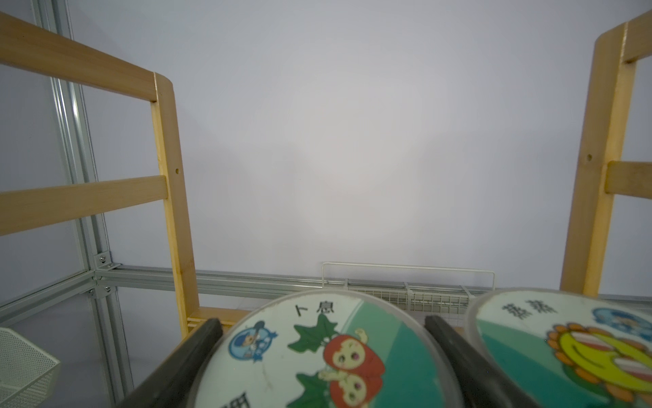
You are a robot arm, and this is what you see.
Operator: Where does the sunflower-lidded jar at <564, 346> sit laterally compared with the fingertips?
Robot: right by 8.2 centimeters
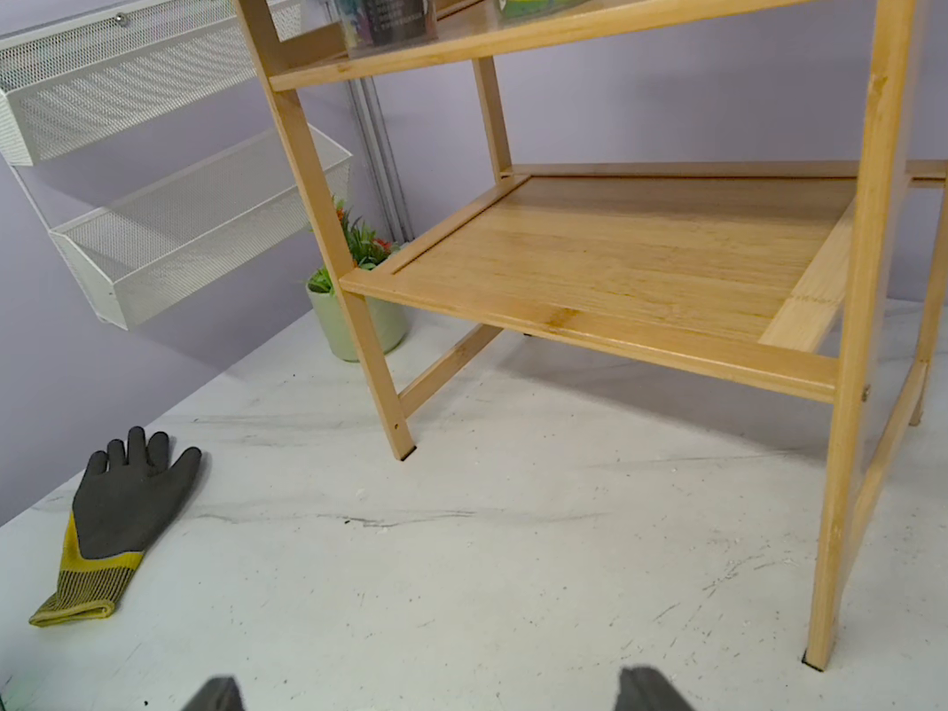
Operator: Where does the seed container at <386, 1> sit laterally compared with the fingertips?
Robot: left by 2.5 centimeters
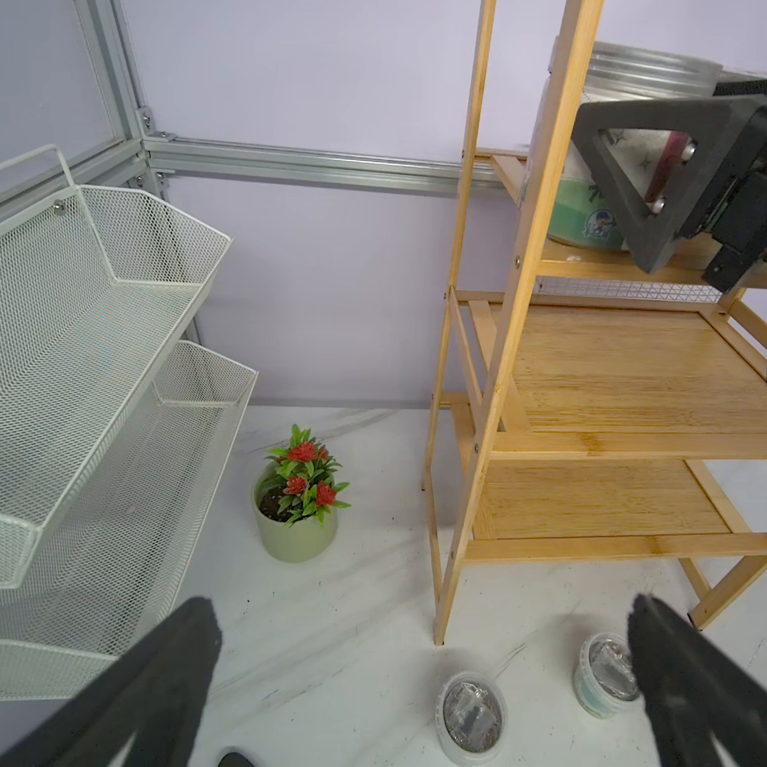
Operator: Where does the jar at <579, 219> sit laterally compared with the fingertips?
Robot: right by 8.2 centimeters
